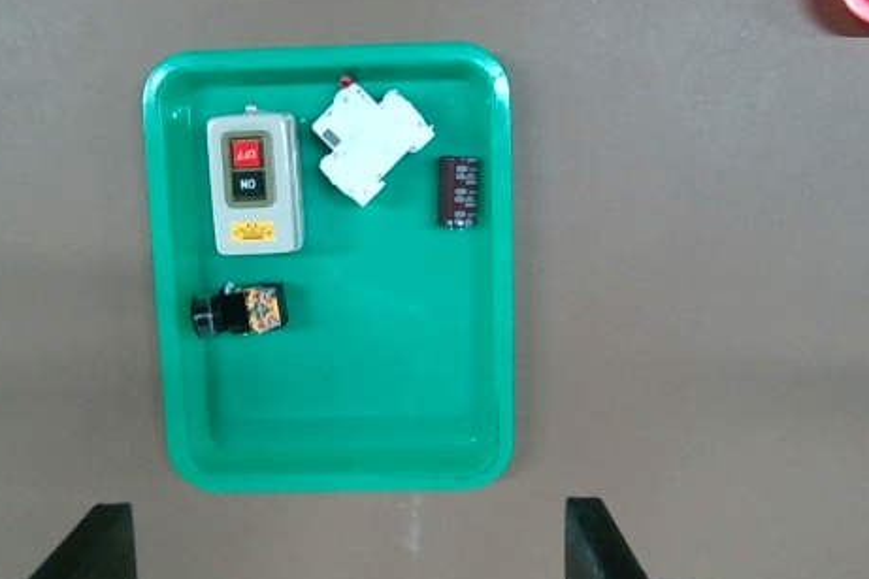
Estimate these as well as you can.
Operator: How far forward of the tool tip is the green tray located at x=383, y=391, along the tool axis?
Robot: About 406 mm along the axis.
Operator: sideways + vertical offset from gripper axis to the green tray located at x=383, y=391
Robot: Move 3 mm left and 94 mm down.
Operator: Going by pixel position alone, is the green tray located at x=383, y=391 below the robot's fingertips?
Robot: No.
